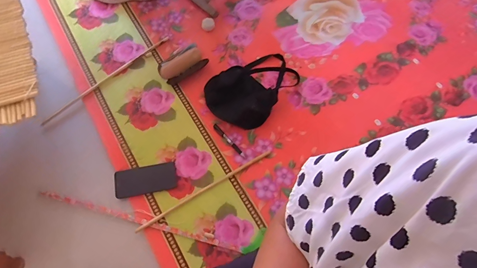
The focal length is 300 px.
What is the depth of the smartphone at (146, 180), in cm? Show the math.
Opposite edges: (114, 186), (177, 174)
Actual size across the view ~ 18.4 cm
Size in the image = sqrt((177 - 114)**2 + (186 - 174)**2) = 64 px
Depth = focal length * actual size / size in the image = 300 * 18.4 / 64 = 86.2 cm
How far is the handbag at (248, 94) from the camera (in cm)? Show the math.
Opposite edges: (215, 116), (282, 56)
Actual size across the view ~ 29.7 cm
Size in the image = sqrt((282 - 215)**2 + (116 - 56)**2) = 90 px
Depth = focal length * actual size / size in the image = 300 * 29.7 / 90 = 99.0 cm
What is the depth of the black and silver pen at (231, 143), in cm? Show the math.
Opposite edges: (213, 124), (245, 158)
Actual size across the view ~ 14.2 cm
Size in the image = sqrt((245 - 213)**2 + (158 - 124)**2) = 47 px
Depth = focal length * actual size / size in the image = 300 * 14.2 / 47 = 90.6 cm
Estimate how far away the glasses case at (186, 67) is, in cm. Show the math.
Opposite edges: (161, 77), (201, 53)
Actual size across the view ~ 15.7 cm
Size in the image = sqrt((201 - 161)**2 + (77 - 53)**2) = 47 px
Depth = focal length * actual size / size in the image = 300 * 15.7 / 47 = 100.2 cm
